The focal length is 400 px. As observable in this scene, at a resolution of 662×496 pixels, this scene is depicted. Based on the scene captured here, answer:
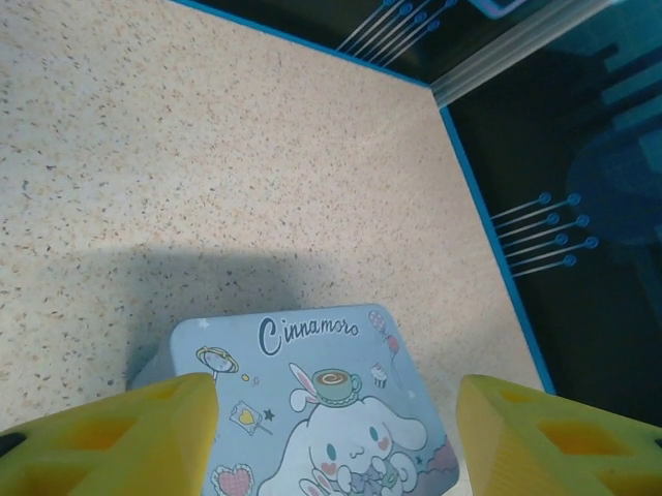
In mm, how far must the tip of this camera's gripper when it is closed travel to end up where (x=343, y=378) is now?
156

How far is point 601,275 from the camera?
0.63 m

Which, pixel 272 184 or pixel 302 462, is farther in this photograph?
pixel 272 184

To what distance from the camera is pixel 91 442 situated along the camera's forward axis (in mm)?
70

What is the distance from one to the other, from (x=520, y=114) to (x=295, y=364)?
0.64 m

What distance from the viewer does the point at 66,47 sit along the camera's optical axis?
0.28 meters

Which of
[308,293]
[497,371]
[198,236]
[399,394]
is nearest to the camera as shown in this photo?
[399,394]

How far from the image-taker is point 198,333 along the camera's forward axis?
0.654ft

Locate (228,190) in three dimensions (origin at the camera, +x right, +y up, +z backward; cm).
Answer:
(-8.6, 4.7, -33.5)

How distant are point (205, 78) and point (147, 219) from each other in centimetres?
15.4

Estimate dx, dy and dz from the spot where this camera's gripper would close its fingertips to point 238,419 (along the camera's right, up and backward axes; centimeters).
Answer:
(-4.6, -4.8, -9.9)

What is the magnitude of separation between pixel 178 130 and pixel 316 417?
24.1cm

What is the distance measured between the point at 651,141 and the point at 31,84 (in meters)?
0.72

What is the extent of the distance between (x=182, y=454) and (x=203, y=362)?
127 millimetres

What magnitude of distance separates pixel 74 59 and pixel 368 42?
1.287 feet

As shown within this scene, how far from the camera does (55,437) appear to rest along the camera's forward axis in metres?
0.06

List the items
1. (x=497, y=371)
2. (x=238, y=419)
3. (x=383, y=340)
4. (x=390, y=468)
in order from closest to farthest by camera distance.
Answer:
(x=238, y=419)
(x=390, y=468)
(x=383, y=340)
(x=497, y=371)

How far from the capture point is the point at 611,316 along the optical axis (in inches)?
24.62

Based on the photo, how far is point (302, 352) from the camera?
0.770ft

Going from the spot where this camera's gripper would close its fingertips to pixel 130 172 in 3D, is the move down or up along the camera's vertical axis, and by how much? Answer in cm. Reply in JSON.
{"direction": "up", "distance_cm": 8.7}

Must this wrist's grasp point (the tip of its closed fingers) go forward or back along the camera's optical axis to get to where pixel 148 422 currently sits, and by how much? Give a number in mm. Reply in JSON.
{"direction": "back", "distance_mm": 25}

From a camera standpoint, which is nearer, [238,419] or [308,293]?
[238,419]

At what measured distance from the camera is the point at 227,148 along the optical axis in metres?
0.35

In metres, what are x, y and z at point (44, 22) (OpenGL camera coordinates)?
(-0.196, 0.154, -0.273)

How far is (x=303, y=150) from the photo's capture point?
0.42 m

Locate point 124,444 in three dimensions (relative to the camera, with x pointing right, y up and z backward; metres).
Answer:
(-0.032, -0.030, -0.061)

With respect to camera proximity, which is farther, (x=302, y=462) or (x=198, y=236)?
(x=198, y=236)
